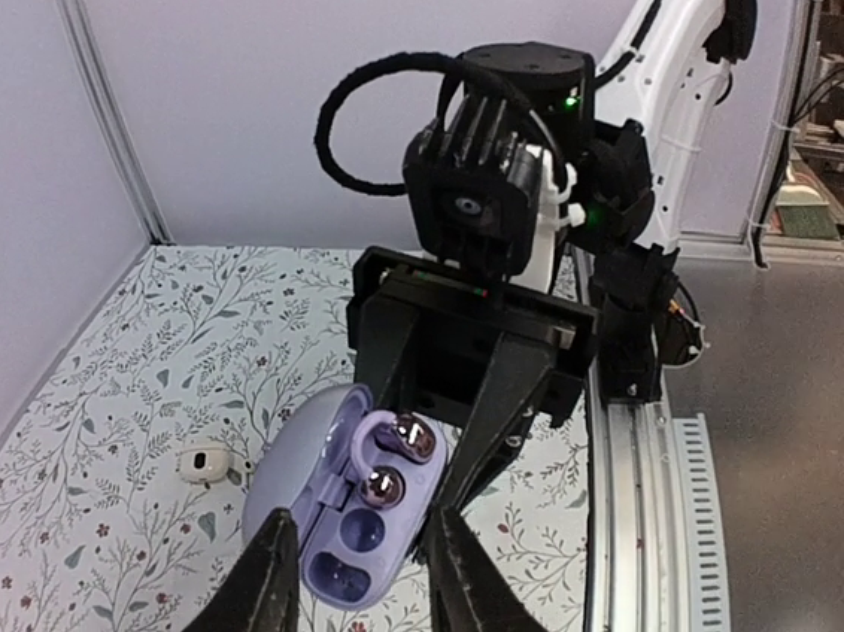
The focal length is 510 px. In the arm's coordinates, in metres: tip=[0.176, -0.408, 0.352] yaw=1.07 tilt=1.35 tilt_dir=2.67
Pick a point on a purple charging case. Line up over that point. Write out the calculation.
Purple charging case: at (355, 546)
Where the gripper would land: (383, 586)
Offset right in the picture ≈ -0.008 m
Offset up in the picture ≈ 0.013 m
Picture right, in the arm's axes = (cos(yaw), sin(yaw)) = (cos(1.07), sin(1.07)) = (0.480, 0.877)
Picture up, in the arm's axes = (-sin(yaw), cos(yaw)) = (-0.877, 0.480)
Move = offset right × picture right + offset up × picture up = -0.008 × (0.480, 0.877) + 0.013 × (-0.877, 0.480) = (-0.015, -0.001) m
New position = tip + move = (0.176, -0.408) + (-0.015, -0.001) = (0.161, -0.409) m
Distance to move = √((-0.015)² + (-0.001)²) = 0.015 m
Lined up already (within 0.02 m)? 0.015 < 0.02, so yes
